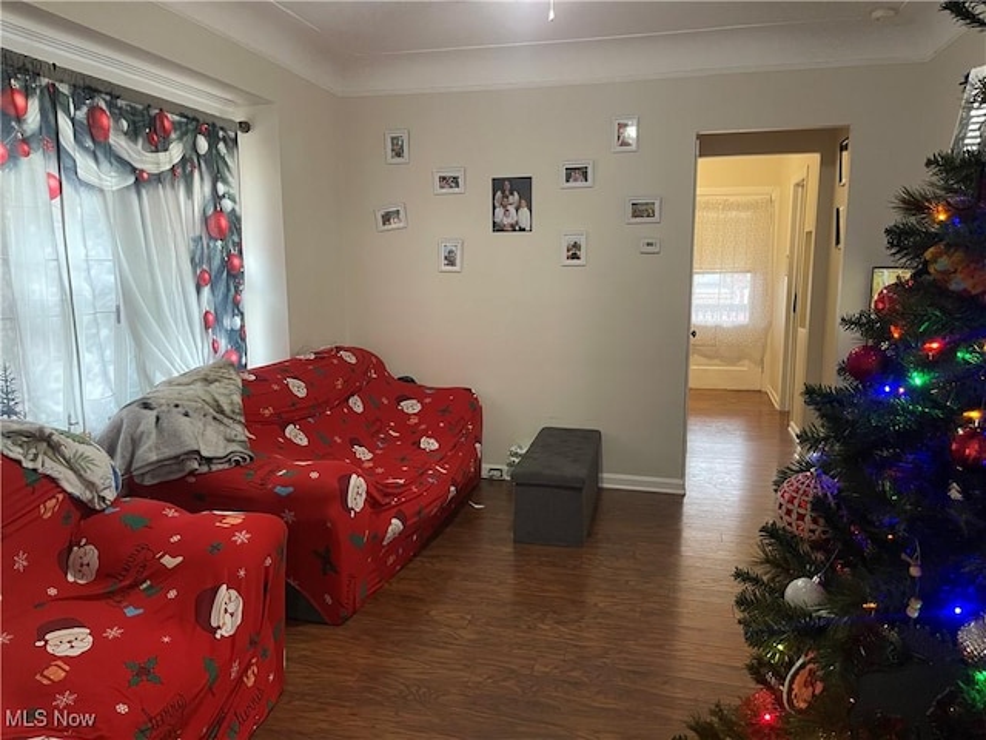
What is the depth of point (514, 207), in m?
4.082
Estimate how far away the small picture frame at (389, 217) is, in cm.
428.1
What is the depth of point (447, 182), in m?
4.156
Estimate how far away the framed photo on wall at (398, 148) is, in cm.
420.3
